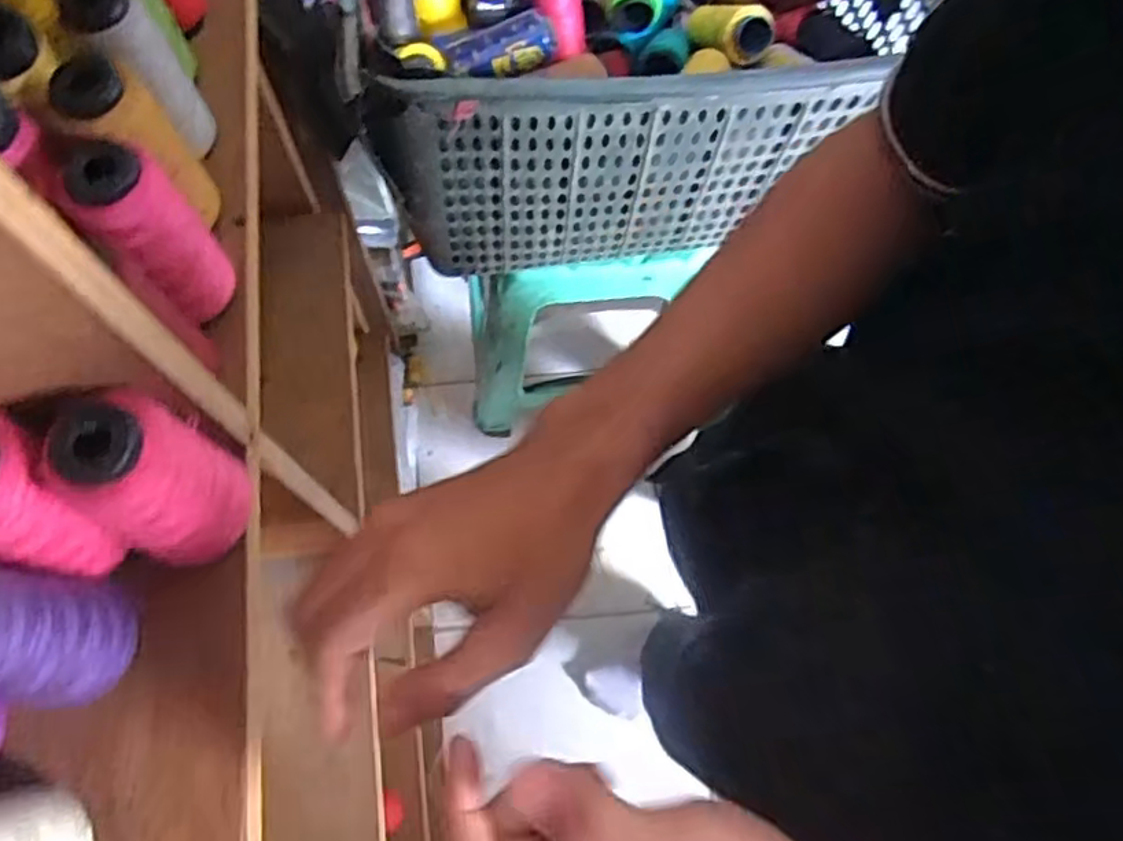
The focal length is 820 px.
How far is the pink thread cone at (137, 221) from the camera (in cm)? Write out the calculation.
Edges: (67, 152), (234, 296)
Actual size ≈ 10.1 cm
Size in the image = √((234 − 67)² + (296 − 152)²) = 221 px
Depth = focal length × actual size ÷ size in the image = 820 × 10.1 ÷ 221 = 37.5 cm
